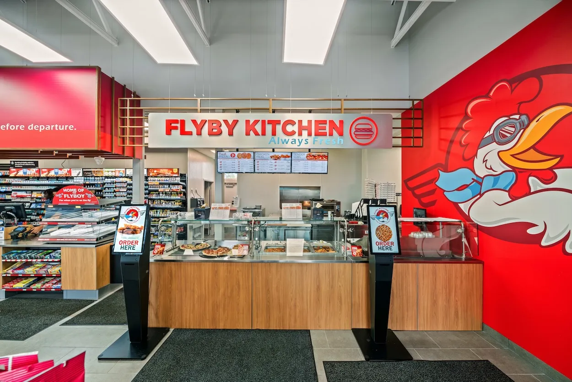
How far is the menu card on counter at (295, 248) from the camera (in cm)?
366.8
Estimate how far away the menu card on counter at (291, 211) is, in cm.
372.9
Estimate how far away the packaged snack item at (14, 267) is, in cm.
458.6
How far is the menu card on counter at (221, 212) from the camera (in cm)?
378.1
